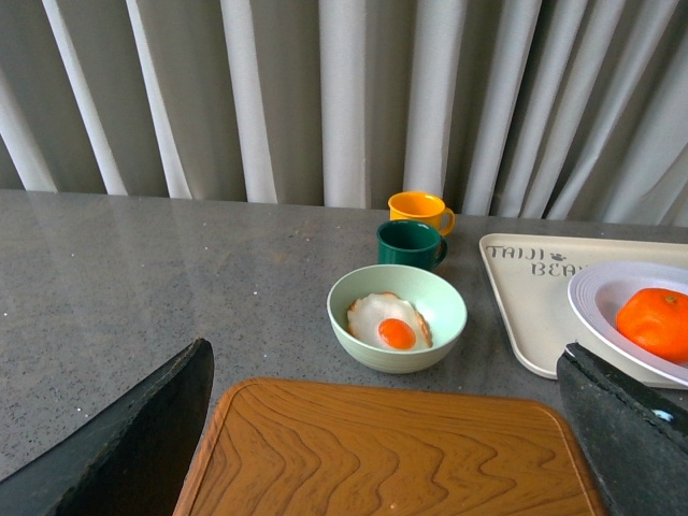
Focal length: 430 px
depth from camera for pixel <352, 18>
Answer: Approximately 530 mm
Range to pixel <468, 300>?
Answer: Approximately 497 mm
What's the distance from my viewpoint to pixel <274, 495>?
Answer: Approximately 288 mm
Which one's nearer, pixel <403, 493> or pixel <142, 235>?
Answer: Pixel <403, 493>
